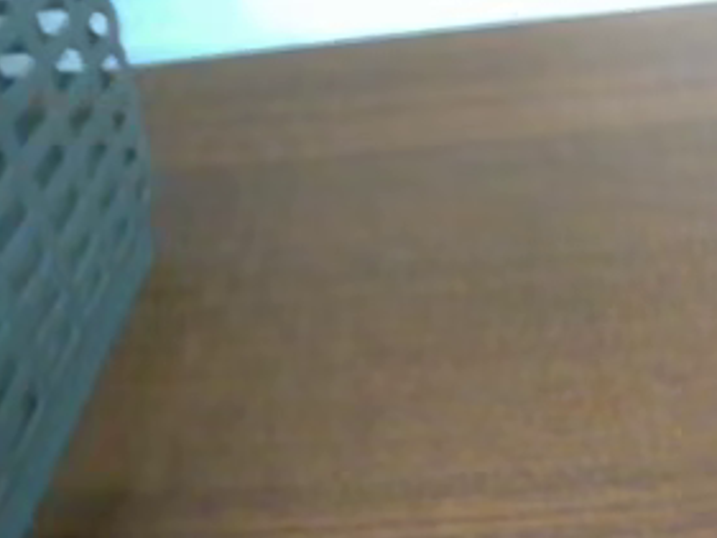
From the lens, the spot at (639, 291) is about three hundred ninety-five millimetres away.
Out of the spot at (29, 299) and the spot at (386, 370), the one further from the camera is the spot at (386, 370).
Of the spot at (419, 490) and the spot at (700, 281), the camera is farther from the spot at (700, 281).
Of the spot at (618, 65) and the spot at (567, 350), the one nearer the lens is the spot at (567, 350).
